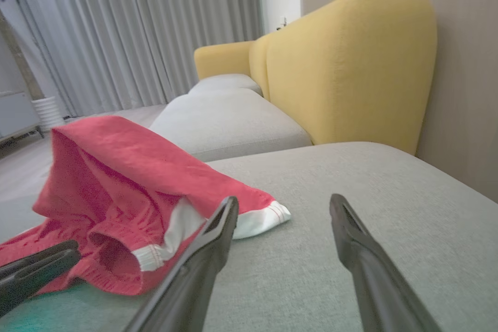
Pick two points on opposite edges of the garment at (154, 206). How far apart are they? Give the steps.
Actual span: about 14.7 cm
Opposite edges: (110, 292), (183, 151)
Span in the image = sqrt((183 - 110)^2 + (292 - 151)^2) = 159 px
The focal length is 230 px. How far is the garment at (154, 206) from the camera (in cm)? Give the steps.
Depth = focal length * actual span / span in the image = 230 * 14.7 / 159 = 21.3 cm
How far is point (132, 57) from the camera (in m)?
3.05
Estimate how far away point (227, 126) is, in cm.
72.7
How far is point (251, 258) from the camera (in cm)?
23.2
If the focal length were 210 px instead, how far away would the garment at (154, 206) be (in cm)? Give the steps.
Depth = focal length * actual span / span in the image = 210 * 14.7 / 159 = 19.4 cm
